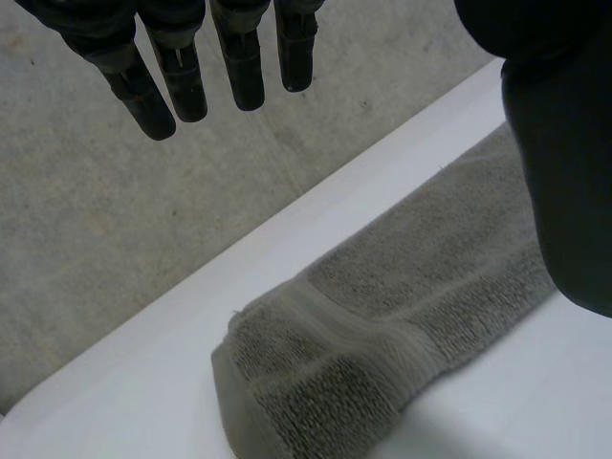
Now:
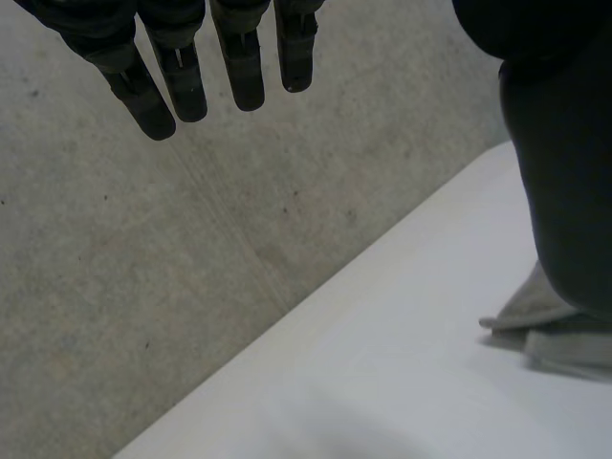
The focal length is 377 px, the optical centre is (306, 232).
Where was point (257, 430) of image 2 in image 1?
[281, 271]
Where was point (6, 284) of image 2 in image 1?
[44, 144]
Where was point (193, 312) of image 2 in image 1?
[216, 186]
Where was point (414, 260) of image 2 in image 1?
[427, 143]
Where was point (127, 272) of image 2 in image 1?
[154, 142]
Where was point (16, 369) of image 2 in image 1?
[60, 223]
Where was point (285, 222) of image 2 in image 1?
[303, 107]
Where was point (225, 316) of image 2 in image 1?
[244, 192]
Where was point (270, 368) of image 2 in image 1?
[289, 232]
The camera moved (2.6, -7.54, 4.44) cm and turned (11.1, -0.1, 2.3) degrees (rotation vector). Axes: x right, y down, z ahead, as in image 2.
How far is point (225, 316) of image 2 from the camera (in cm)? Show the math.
Match in image 1: (244, 192)
Lens distortion: small
Corrected for the turn = (244, 192) rotated by (-11.1, 0.1, -2.3) degrees = (245, 268)
Disparity in y = 268 - 316 = -48 px
Pixels from centre = 268 - 232 = 36 px
Depth = (focal length * move down - pixels from centre * move ahead) / disparity = (377 * (-7.54) - 36 * 4.44) / (-48) = (-2842.58 - 159.84) / (-48) = -3002.42 / (-48) = 62.6 cm
